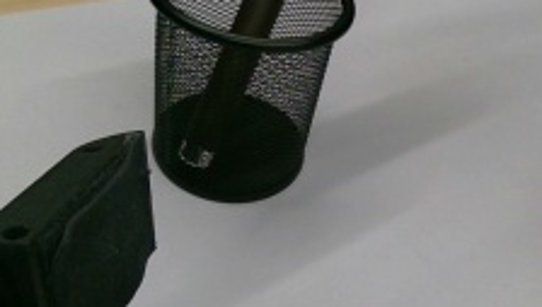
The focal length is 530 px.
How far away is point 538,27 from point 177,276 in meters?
0.415

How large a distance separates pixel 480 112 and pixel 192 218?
0.725ft

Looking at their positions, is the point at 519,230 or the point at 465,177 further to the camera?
the point at 465,177

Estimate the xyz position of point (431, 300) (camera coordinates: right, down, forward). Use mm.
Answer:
(77, 71, 244)

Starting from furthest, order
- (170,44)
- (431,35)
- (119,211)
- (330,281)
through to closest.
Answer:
(431,35) → (330,281) → (170,44) → (119,211)

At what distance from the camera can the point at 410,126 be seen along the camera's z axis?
1.100ft

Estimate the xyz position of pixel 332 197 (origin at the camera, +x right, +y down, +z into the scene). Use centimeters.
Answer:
(3.4, 2.4, 28.1)

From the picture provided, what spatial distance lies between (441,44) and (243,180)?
0.240 meters

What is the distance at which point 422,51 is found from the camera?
0.402 m

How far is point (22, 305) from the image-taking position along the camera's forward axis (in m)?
0.070

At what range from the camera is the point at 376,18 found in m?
0.428

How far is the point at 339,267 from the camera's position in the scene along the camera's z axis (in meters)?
0.250

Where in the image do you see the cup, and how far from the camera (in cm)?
(248, 76), 21.3 cm

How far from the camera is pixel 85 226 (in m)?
0.079

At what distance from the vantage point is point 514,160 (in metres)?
0.328

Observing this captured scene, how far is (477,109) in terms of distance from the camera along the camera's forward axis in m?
0.361

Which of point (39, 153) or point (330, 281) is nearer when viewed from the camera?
point (330, 281)

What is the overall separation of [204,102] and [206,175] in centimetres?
4.6
